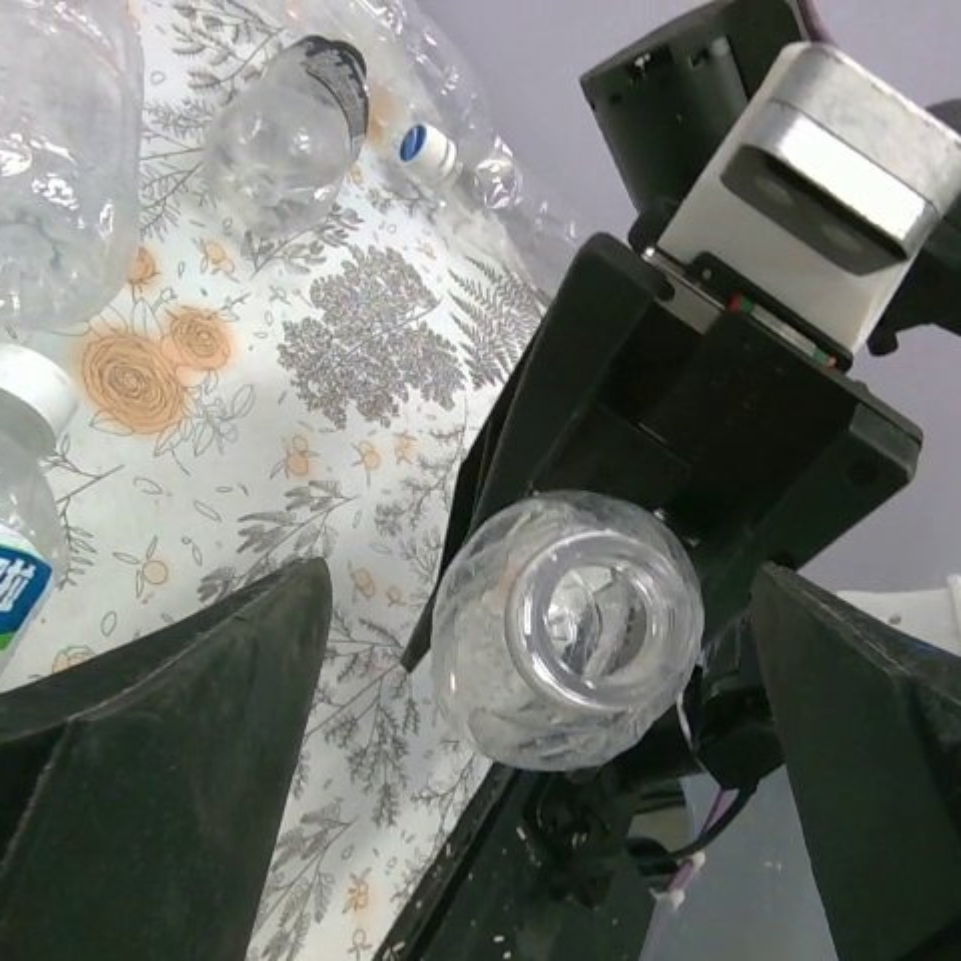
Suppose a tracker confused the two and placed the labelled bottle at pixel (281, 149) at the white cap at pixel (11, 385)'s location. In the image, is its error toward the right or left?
left

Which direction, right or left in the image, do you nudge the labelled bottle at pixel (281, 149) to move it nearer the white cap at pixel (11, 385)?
left

